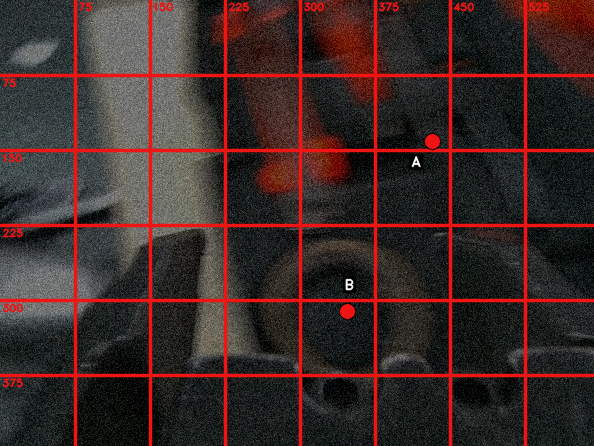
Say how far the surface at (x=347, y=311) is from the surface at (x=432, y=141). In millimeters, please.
80 mm.
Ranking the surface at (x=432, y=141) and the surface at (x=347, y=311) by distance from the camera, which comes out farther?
The surface at (x=432, y=141).
